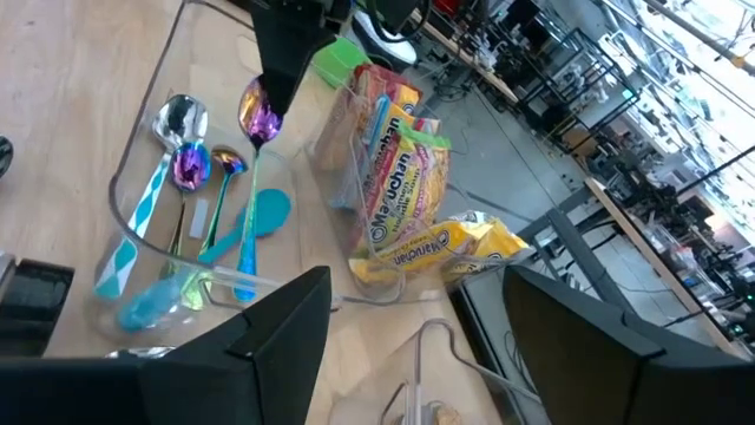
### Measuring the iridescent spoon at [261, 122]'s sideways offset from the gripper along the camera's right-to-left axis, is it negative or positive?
positive

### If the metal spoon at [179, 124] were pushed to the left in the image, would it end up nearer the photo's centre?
no

